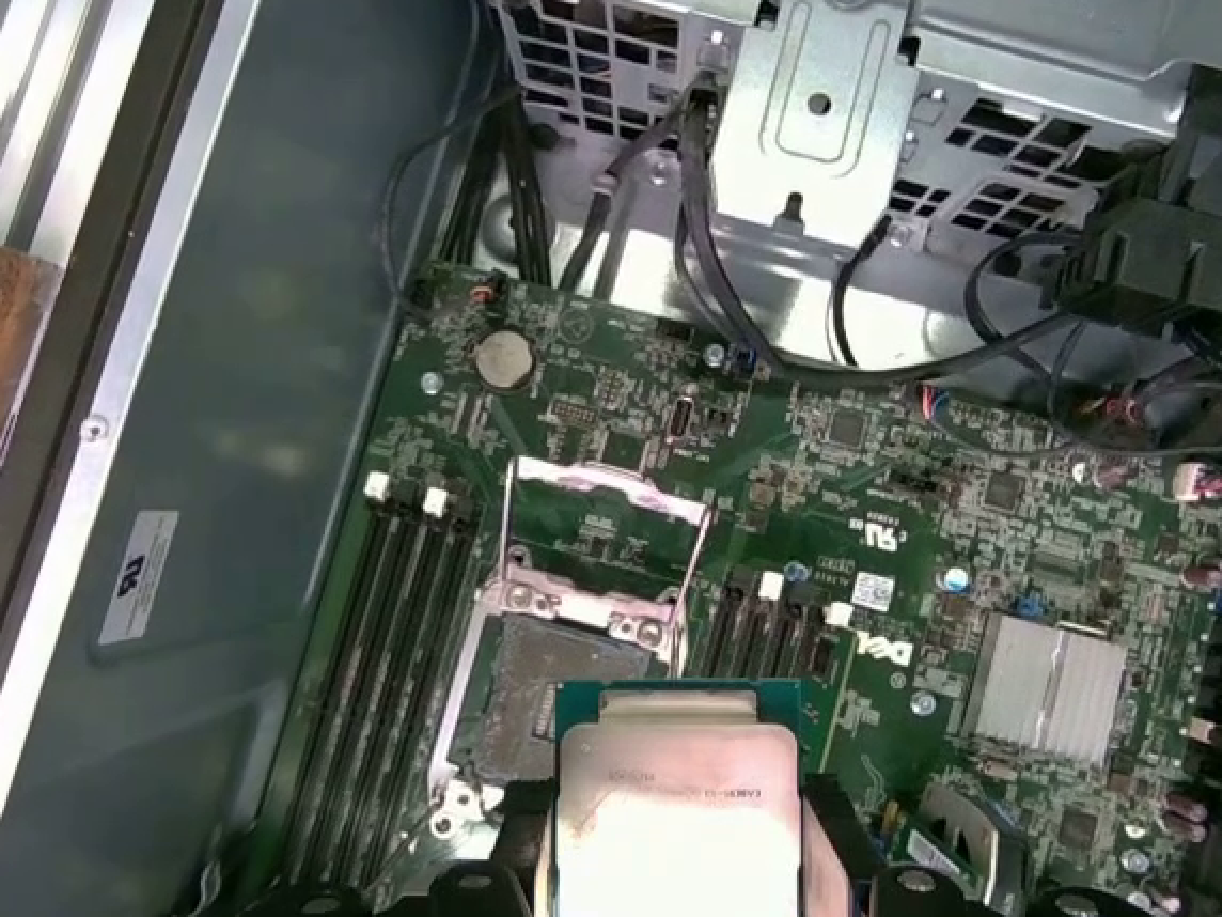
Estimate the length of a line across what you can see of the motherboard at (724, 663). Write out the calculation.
Physical span: about 30.3 cm
Endpoints: (331, 565), (1183, 778)
Apparent span = sqrt((1183 - 331)^2 + (778 - 565)^2) = 878 px
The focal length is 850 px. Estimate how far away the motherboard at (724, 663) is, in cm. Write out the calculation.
Depth = focal length * physical span / apparent span = 850 * 30.3 / 878 = 29.3 cm
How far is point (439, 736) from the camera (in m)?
0.29
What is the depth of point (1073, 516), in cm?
29.6
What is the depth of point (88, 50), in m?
0.34
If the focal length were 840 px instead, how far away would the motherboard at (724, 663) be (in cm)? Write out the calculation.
Depth = focal length * physical span / apparent span = 840 * 30.3 / 878 = 29.0 cm
